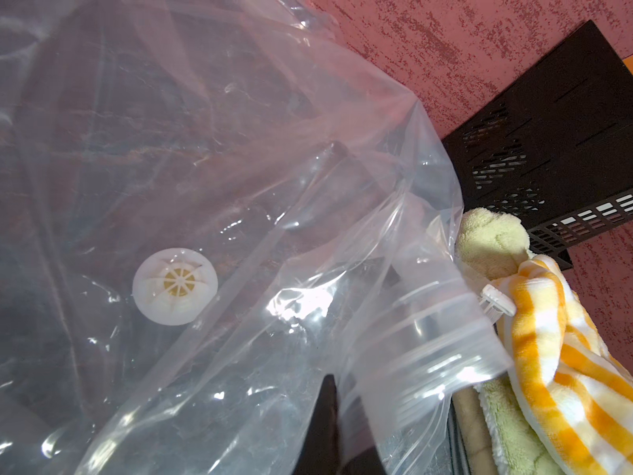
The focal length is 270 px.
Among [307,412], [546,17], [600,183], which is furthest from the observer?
[546,17]

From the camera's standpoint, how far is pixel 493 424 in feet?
0.790

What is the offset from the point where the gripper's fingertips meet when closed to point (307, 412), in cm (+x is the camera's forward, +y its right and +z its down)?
(11.9, -1.4, 8.1)

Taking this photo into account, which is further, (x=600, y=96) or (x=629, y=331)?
(x=629, y=331)

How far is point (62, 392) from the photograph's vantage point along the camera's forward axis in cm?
16.3

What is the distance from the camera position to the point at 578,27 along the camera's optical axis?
1.221 feet

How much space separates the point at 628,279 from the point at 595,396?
54.1 centimetres

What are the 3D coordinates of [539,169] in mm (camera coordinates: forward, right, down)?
(386, 350, -100)

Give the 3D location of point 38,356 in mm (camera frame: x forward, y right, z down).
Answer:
(164, -155, 63)

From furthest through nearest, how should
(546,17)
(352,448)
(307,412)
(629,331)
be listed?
(629,331)
(546,17)
(307,412)
(352,448)

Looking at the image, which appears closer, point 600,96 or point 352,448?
point 352,448

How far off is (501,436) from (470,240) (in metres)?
0.201

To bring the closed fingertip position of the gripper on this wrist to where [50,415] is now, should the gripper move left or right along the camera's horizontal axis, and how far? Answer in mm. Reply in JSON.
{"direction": "left", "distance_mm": 152}

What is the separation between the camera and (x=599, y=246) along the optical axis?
57.9 centimetres

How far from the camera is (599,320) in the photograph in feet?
1.802

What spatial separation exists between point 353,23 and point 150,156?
361mm

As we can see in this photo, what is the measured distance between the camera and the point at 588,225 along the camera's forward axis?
372 millimetres

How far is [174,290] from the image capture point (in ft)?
0.678

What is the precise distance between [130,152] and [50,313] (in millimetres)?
121

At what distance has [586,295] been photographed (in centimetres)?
58.0

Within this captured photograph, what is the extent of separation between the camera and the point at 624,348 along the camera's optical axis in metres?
0.506

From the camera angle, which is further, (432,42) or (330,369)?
(432,42)

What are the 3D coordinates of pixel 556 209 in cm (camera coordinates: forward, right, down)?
(35.9, 35.0, -3.8)

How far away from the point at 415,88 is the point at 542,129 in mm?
220

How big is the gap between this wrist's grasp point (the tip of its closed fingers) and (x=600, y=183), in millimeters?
447

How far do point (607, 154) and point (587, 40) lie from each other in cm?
17.6

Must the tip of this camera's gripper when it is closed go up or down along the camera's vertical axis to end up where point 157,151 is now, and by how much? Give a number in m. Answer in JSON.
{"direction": "up", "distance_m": 0.119}
